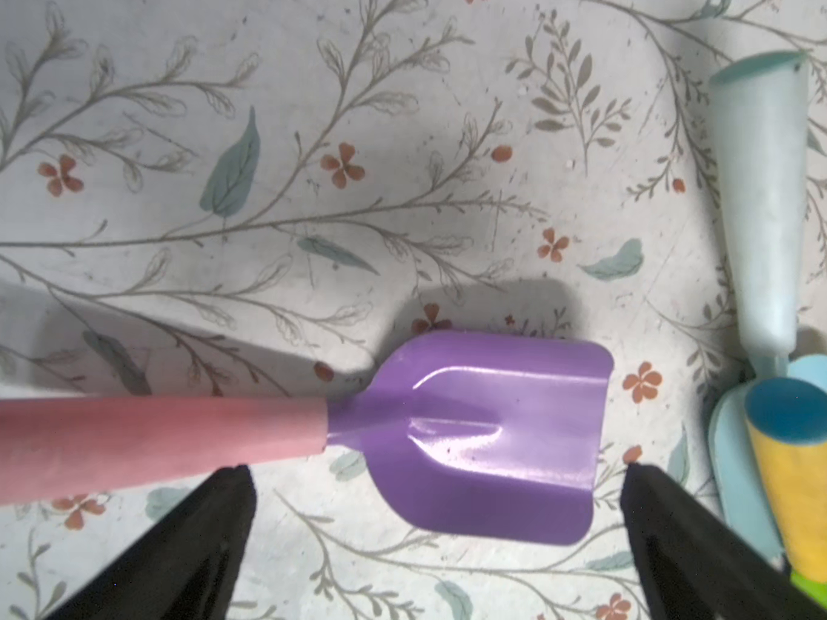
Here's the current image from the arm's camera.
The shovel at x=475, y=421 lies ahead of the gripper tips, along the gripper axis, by 4.3 cm.
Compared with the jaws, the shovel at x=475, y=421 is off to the right.
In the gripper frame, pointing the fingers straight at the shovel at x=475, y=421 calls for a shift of 1.6 cm right and 2.8 cm down.
